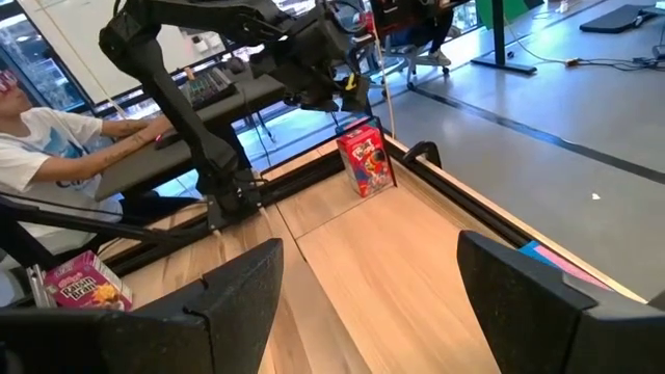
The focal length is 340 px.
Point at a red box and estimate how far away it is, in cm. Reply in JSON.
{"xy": [358, 144], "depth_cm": 63.7}
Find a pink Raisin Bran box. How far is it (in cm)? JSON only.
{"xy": [81, 284], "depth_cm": 56.5}
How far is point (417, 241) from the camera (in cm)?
47.7
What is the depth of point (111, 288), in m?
0.59
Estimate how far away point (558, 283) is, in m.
0.07
